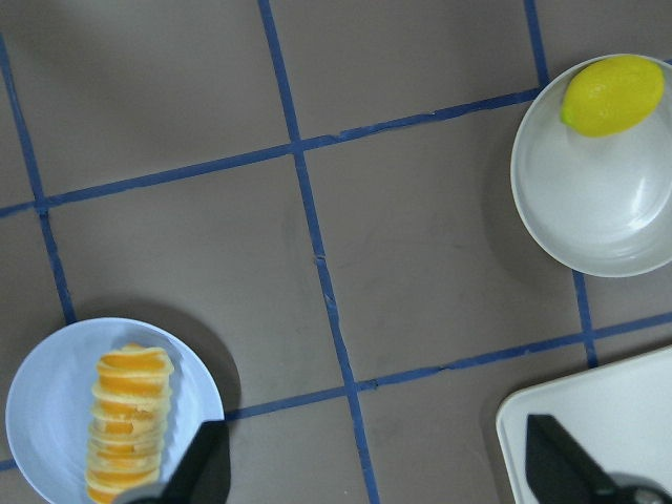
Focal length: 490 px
camera to the spot at pixel (440, 84) distance pls
I need it in inches. Answer: 17.4
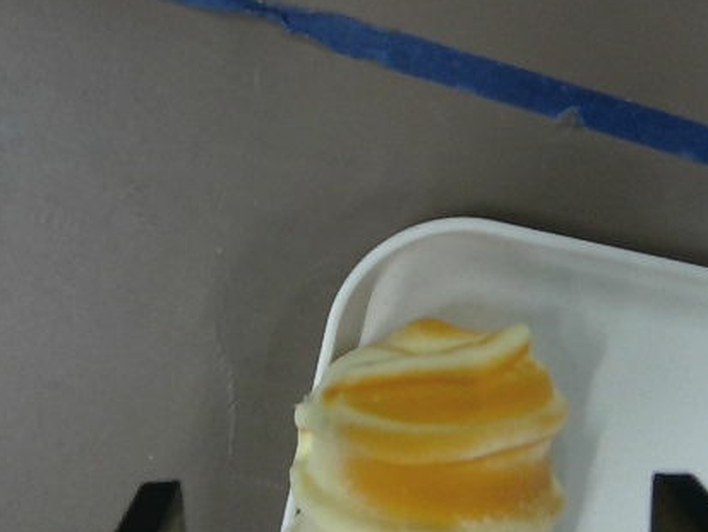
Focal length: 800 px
camera to the spot at pixel (182, 175) distance pls
I need it in inches. Answer: 8.0
